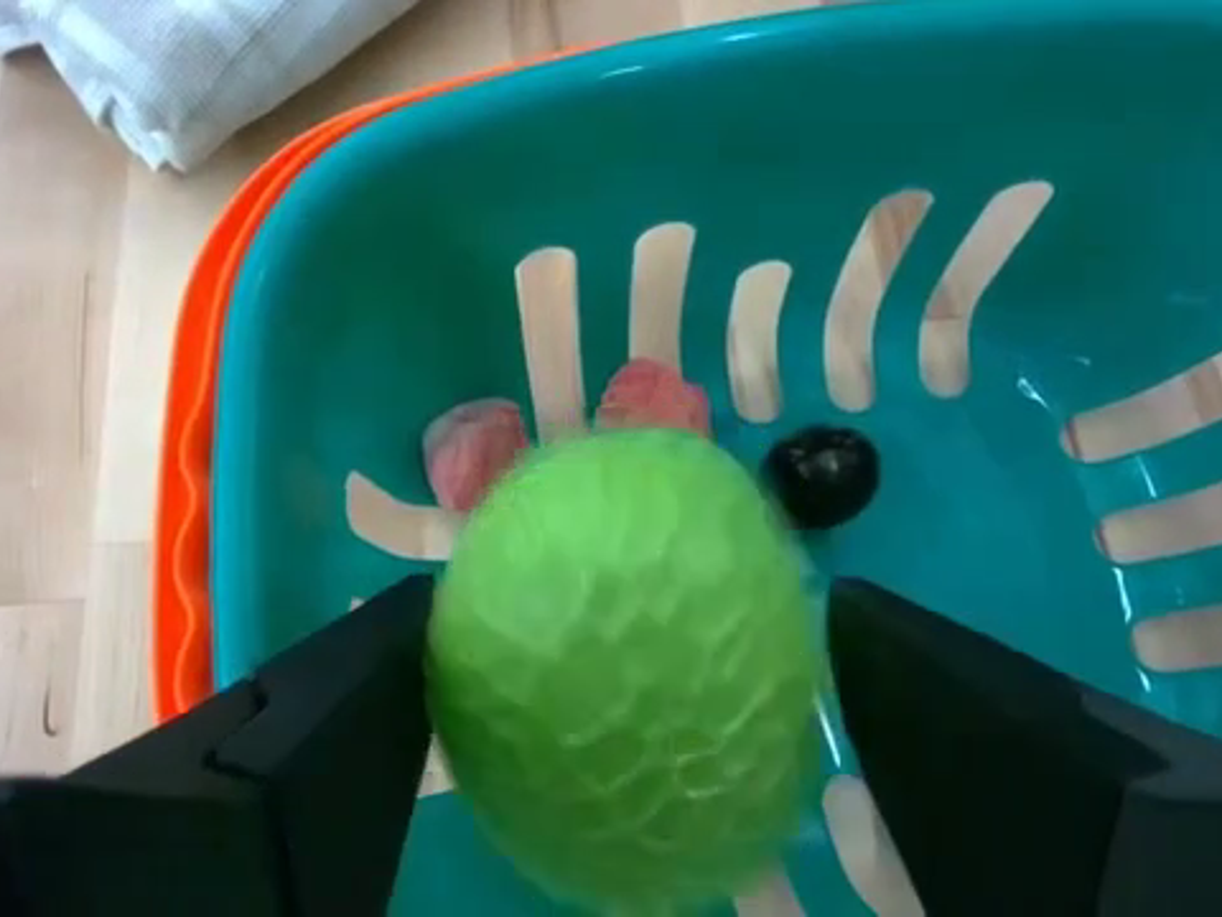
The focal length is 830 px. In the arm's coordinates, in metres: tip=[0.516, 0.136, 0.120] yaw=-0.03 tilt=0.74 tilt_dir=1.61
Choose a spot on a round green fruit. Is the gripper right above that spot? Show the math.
Round green fruit: at (625, 661)
Going straight down, the gripper lands at: (638, 611)
Offset right in the image ~ -0.003 m
Offset up in the image ~ -0.011 m
Image right, in the arm's axes = (cos(yaw), sin(yaw)) = (cos(-0.03), sin(-0.03)) = (1.000, -0.030)
Image up, in the arm's axes = (-sin(yaw), cos(yaw)) = (0.030, 1.000)
Move = offset right * image right + offset up * image up = -0.003 * (1.000, -0.030) + (-0.011) * (0.030, 1.000) = (-0.003, -0.011) m
Goal = tip + move = (0.516, 0.136) + (-0.003, -0.011) = (0.513, 0.125) m
Length of the move = sqrt((-0.003)**2 + (-0.011)**2) = 0.011 m
Lined up (within 0.02 m)? 0.011 < 0.02, so yes
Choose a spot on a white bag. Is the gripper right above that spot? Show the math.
White bag: at (161, 64)
Going straight down, the gripper lands at: (638, 611)
Offset right in the image ~ -0.121 m
Offset up in the image ~ 0.160 m
Image right, in the arm's axes = (cos(yaw), sin(yaw)) = (cos(-0.03), sin(-0.03)) = (1.000, -0.030)
Image up, in the arm's axes = (-sin(yaw), cos(yaw)) = (0.030, 1.000)
Move = offset right * image right + offset up * image up = -0.121 * (1.000, -0.030) + 0.160 * (0.030, 1.000) = (-0.116, 0.164) m
Goal = tip + move = (0.516, 0.136) + (-0.116, 0.164) = (0.400, 0.300) m
Length of the move = sqrt((-0.116)**2 + 0.164**2) = 0.201 m
Lined up (within 0.02 m)? 0.201 >= 0.02, so no
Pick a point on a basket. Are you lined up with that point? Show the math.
Basket: at (1065, 233)
Going straight down, the gripper lands at: (638, 611)
Offset right in the image ~ 0.101 m
Offset up in the image ~ 0.096 m
Image right, in the arm's axes = (cos(yaw), sin(yaw)) = (cos(-0.03), sin(-0.03)) = (1.000, -0.030)
Image up, in the arm's axes = (-sin(yaw), cos(yaw)) = (0.030, 1.000)
Move = offset right * image right + offset up * image up = 0.101 * (1.000, -0.030) + 0.096 * (0.030, 1.000) = (0.104, 0.093) m
Goal = tip + move = (0.516, 0.136) + (0.104, 0.093) = (0.620, 0.229) m
Length of the move = sqrt(0.104**2 + 0.093**2) = 0.140 m
Lined up (within 0.02 m)? 0.140 >= 0.02, so no
